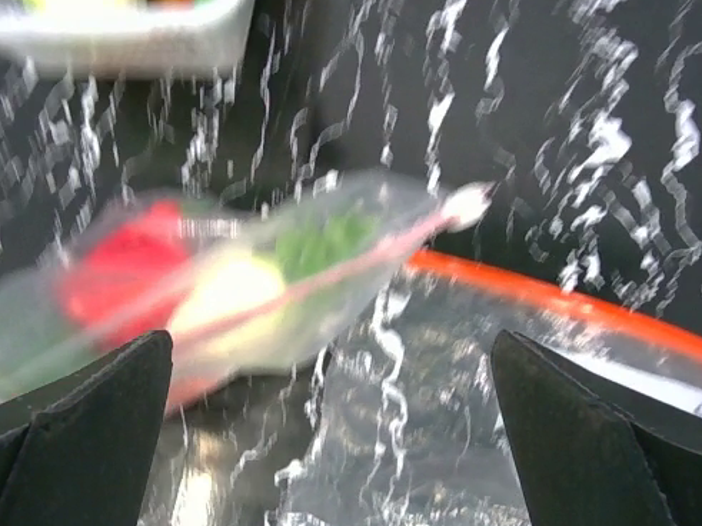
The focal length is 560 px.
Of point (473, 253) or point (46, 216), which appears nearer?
point (473, 253)

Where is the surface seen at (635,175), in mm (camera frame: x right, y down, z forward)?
(204, -63, 405)

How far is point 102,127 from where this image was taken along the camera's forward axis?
471 mm

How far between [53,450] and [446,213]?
349 mm

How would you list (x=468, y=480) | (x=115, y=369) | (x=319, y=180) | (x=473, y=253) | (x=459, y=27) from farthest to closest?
(x=459, y=27) > (x=319, y=180) > (x=473, y=253) > (x=468, y=480) > (x=115, y=369)

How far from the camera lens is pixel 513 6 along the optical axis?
464 mm

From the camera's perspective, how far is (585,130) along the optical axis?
1.378ft

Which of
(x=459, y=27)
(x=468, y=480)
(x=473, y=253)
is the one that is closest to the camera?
(x=468, y=480)

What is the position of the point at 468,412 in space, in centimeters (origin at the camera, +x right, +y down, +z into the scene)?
(7.5, 9.6, 36.0)

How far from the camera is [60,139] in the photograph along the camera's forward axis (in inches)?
18.59

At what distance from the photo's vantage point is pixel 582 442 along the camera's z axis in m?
0.10

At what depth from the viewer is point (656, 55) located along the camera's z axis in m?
0.43

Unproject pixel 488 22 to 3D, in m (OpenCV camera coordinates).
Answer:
(0.112, -0.197, 0.462)

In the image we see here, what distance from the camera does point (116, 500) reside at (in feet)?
0.36

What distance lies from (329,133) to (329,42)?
89mm

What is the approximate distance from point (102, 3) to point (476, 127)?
11.28 inches

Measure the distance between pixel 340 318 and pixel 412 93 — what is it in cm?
19.1

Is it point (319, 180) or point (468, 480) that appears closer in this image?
point (468, 480)

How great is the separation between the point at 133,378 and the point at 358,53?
401 mm

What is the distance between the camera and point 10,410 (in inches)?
3.59

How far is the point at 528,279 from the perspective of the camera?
38.8 cm

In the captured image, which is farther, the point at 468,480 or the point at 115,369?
the point at 468,480

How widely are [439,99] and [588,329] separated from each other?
0.21 metres
